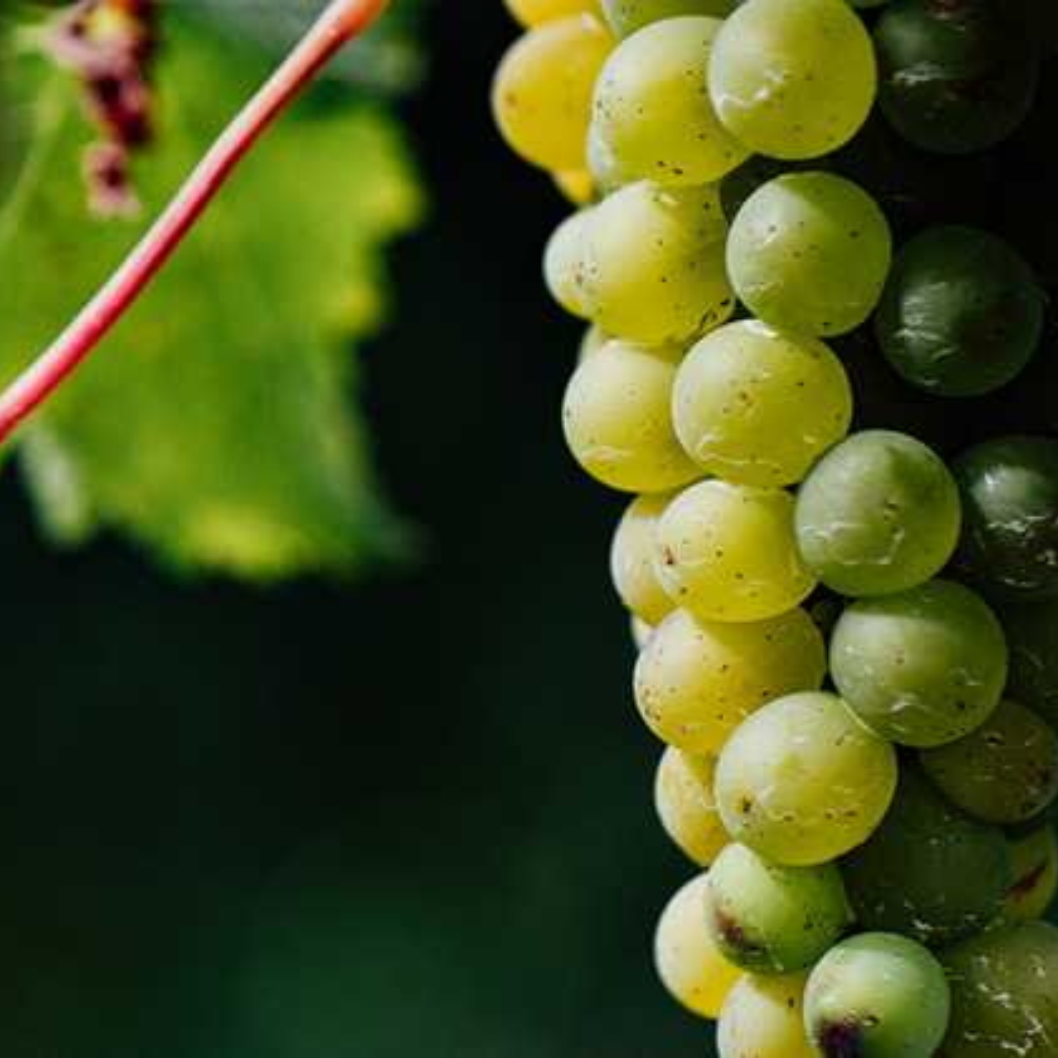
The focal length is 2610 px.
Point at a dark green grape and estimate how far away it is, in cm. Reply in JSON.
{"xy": [928, 867], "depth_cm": 19.8}
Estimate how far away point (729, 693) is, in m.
0.21
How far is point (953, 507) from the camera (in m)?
0.20
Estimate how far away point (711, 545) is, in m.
0.20
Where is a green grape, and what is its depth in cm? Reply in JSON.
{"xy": [759, 406], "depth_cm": 19.8}
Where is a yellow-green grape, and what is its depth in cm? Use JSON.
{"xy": [721, 673], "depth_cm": 20.6}
